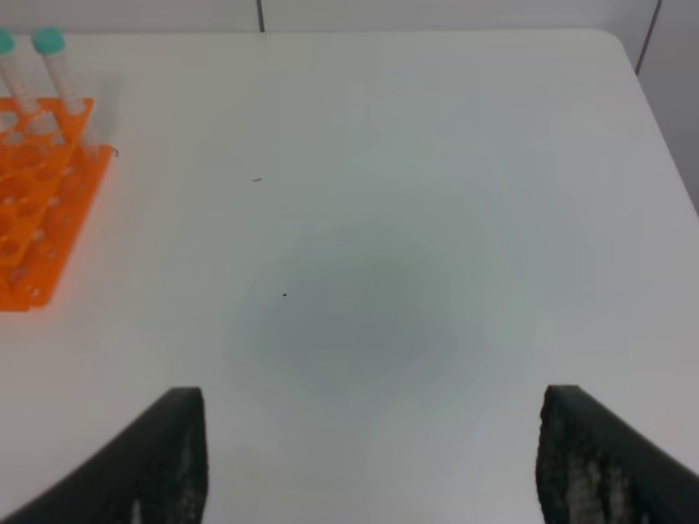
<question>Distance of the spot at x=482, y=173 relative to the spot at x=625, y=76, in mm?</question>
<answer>194</answer>
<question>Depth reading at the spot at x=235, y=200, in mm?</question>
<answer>520</answer>
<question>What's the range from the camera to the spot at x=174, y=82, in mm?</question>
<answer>627</answer>
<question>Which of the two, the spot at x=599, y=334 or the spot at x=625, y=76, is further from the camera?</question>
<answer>spot at x=625, y=76</answer>
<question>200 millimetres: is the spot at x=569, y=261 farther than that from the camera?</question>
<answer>yep</answer>
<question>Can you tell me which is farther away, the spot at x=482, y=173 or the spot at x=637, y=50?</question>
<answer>spot at x=637, y=50</answer>
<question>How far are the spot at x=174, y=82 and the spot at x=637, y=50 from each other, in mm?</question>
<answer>466</answer>
